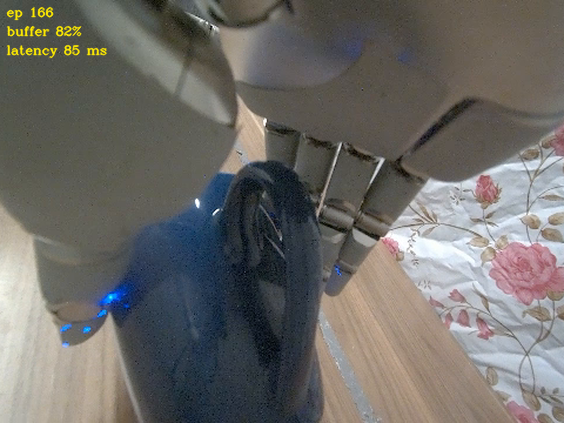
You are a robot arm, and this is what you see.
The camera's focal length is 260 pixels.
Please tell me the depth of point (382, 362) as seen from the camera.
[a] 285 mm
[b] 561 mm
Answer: [a] 285 mm
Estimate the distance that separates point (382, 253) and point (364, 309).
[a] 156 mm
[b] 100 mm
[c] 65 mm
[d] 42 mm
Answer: [a] 156 mm
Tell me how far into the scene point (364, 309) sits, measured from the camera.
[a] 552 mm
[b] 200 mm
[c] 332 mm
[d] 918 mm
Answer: [c] 332 mm
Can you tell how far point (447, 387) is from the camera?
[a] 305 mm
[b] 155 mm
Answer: [a] 305 mm
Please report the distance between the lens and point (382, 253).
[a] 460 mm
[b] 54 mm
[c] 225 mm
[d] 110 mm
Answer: [a] 460 mm
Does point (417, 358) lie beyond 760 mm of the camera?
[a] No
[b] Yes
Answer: [a] No
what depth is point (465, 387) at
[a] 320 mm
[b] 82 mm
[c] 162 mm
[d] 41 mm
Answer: [a] 320 mm
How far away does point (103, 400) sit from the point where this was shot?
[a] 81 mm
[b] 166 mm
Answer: [b] 166 mm
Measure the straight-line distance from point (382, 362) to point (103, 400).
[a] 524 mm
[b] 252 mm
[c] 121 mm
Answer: [b] 252 mm
